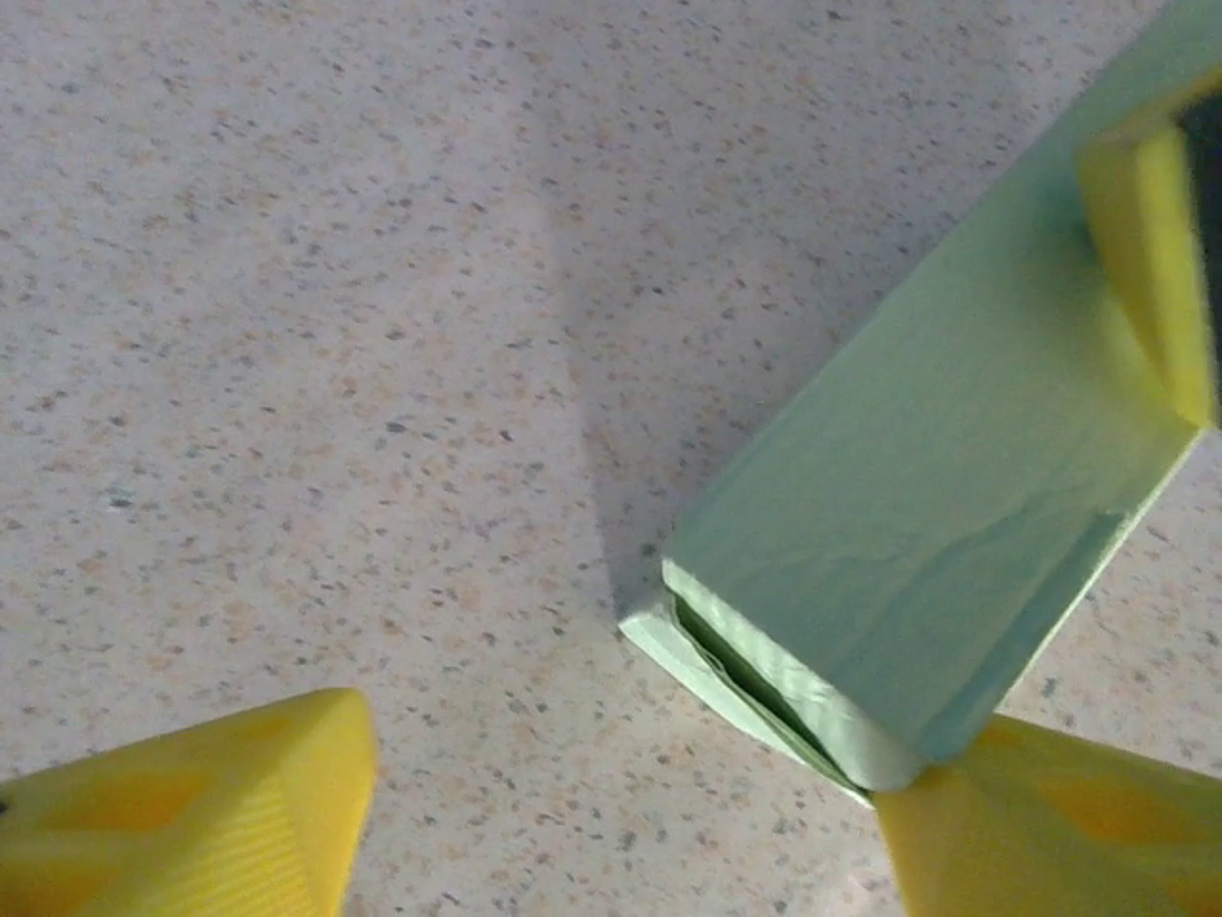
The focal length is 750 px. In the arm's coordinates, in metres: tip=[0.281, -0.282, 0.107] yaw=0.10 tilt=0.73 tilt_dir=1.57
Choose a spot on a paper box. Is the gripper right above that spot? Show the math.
Paper box: pixel (917, 497)
Where the gripper would land: (589, 691)
Gap right in the picture ≈ 0.033 m
Gap up in the picture ≈ 0.027 m
Picture right, in the arm's axes = (cos(yaw), sin(yaw)) = (cos(0.10), sin(0.10)) = (0.995, 0.100)
Picture up, in the arm's axes = (-sin(yaw), cos(yaw)) = (-0.100, 0.995)
Move = gap right × picture right + gap up × picture up = 0.033 × (0.995, 0.100) + 0.027 × (-0.100, 0.995) = (0.030, 0.030) m
Target = tip + move = (0.281, -0.282) + (0.030, 0.030) = (0.311, -0.252) m
Distance to move = √(0.030² + 0.030²) = 0.042 m
Lined up (within 0.02 m)? 0.042 ≥ 0.02, so no
